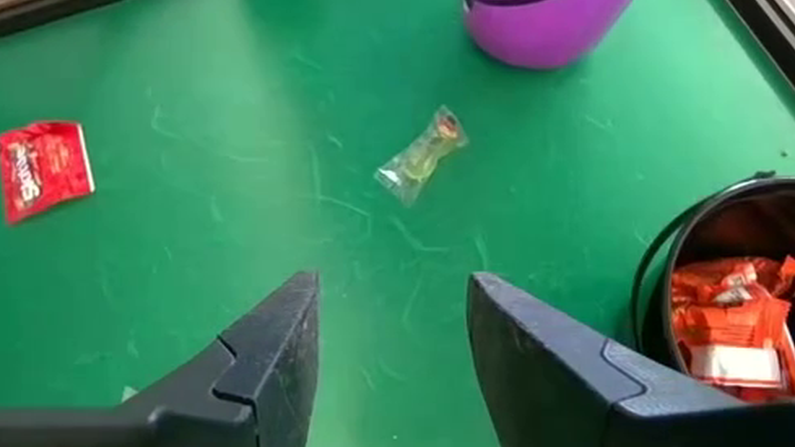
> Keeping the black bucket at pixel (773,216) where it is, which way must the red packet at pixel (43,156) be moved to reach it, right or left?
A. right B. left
A.
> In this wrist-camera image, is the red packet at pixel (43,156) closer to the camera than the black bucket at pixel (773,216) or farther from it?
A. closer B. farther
B.
